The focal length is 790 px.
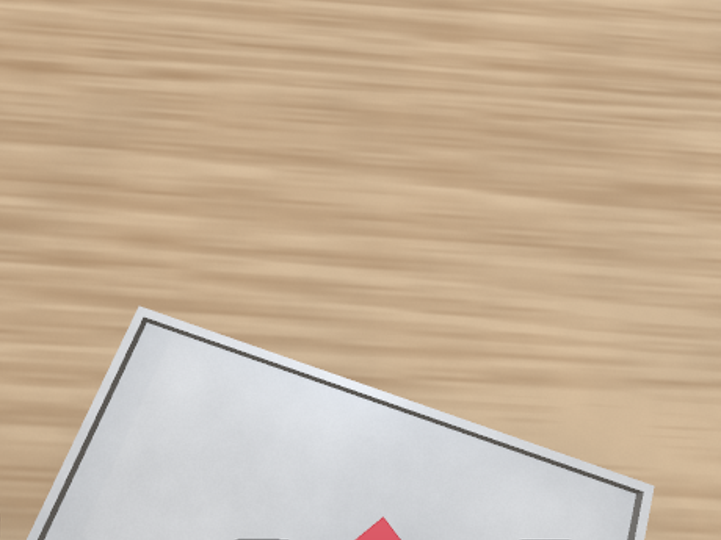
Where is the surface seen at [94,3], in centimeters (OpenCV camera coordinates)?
(-12.6, -12.6, 37.6)

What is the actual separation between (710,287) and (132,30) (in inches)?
11.29

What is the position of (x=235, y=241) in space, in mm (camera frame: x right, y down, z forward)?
(-53, -12, 335)

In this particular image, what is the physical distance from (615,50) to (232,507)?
0.908ft

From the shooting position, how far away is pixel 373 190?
349 mm

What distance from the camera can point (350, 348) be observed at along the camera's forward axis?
0.32 metres

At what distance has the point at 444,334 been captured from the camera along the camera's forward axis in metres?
0.33

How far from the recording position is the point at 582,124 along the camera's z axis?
36.9cm

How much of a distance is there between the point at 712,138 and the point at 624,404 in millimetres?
140

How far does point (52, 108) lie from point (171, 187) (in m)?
0.07

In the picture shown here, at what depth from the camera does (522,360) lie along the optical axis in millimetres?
324

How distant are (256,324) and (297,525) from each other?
0.264ft

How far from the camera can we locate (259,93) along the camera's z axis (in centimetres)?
36.4

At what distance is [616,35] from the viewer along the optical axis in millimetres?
390

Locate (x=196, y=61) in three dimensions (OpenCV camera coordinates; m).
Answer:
(-0.076, -0.097, 0.368)

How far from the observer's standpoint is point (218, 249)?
0.33 meters

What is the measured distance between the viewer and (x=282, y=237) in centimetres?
33.7
